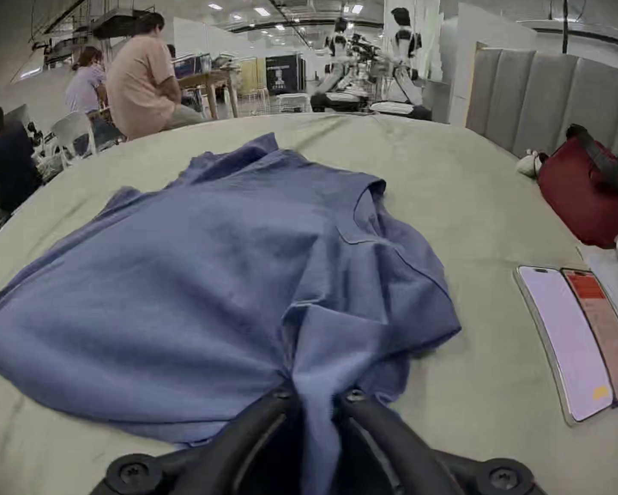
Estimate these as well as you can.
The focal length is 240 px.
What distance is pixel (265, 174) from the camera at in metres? Depth: 0.310 meters.
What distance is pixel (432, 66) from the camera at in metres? Depth: 2.323 meters.
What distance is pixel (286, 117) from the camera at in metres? Depth: 0.720 meters.
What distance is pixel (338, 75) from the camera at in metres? Depth: 2.953 meters.
